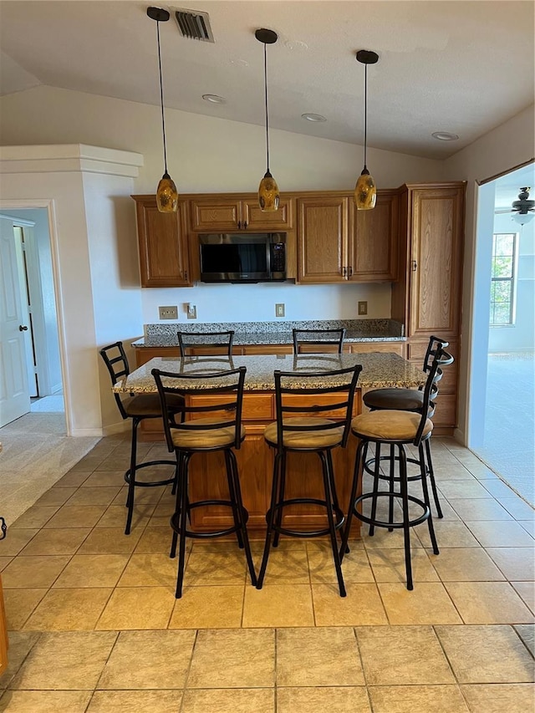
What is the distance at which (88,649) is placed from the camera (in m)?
2.04

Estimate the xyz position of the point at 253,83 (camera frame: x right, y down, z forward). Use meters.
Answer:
(-0.10, -1.99, 3.62)

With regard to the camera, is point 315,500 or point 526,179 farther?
point 526,179

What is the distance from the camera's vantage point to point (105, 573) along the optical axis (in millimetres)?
2551

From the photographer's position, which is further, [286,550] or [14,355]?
[14,355]

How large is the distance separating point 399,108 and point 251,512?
293 cm

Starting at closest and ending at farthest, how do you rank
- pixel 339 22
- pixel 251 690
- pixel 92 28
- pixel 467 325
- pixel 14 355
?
pixel 251 690
pixel 339 22
pixel 92 28
pixel 467 325
pixel 14 355

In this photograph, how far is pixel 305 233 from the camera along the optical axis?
4.57 meters

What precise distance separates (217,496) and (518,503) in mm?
1940

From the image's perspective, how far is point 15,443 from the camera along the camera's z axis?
4.66 m

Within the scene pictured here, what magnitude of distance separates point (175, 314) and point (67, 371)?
3.83 ft

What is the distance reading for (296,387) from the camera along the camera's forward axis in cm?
243

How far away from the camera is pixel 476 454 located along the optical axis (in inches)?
160

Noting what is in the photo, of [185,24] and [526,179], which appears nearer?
[185,24]

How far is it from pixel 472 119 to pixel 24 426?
4910mm

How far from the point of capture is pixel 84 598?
237 cm

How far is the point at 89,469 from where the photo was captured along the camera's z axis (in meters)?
3.95

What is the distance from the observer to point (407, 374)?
266 centimetres

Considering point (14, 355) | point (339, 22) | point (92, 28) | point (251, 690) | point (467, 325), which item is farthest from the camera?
point (14, 355)

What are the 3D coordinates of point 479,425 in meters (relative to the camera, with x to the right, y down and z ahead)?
(1.79, 0.59, 4.21)

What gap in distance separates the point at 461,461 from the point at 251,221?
2.73 metres

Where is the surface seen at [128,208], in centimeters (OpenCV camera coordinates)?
(-133, -142, 477)

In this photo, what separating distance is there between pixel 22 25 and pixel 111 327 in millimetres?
2411
